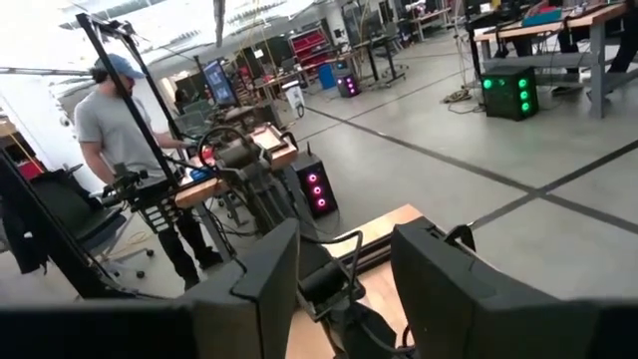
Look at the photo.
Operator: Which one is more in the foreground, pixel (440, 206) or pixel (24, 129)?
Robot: pixel (440, 206)
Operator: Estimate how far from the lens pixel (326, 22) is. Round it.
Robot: approximately 5.7 metres
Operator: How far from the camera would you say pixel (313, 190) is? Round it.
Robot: approximately 2.7 metres
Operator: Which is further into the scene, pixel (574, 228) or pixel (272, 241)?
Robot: pixel (574, 228)
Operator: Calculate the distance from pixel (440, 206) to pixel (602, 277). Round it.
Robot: approximately 1.0 metres
